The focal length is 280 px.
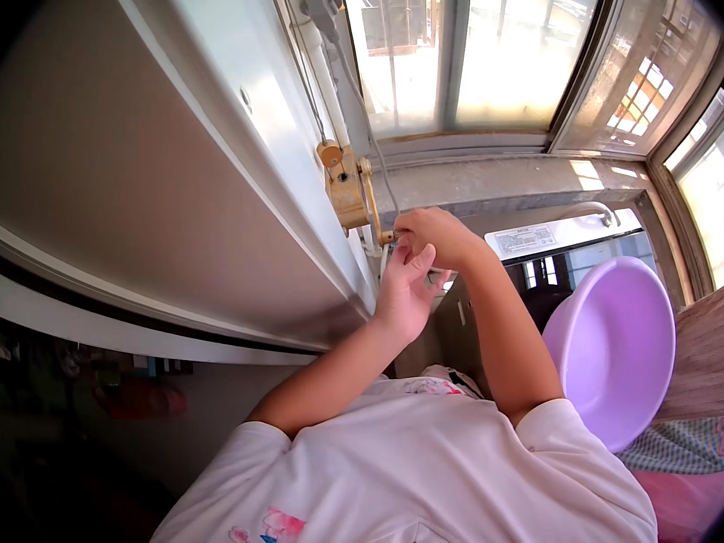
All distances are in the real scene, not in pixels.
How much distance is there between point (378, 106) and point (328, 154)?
0.563m

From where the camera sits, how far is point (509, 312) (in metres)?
0.263

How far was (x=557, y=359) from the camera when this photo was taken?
0.311 metres

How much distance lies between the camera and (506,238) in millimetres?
538

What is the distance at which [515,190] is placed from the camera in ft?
2.025

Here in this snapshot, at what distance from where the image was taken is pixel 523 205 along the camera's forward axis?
66.5cm

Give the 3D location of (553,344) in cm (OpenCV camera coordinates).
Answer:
(28.0, 10.8, 32.7)

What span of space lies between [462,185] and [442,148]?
0.338ft

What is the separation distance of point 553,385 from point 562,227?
18.32 inches

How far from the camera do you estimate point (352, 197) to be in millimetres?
306

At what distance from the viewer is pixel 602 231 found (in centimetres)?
52.6

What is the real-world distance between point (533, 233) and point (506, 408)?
43.0 cm

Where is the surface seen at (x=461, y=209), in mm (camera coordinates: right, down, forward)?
(247, -155, 655)

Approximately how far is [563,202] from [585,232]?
7.23 inches

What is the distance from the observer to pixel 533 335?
0.252 m

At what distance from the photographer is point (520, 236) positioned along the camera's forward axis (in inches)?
21.18

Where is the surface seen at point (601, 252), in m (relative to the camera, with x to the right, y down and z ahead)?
(1.237, -0.098, 1.037)
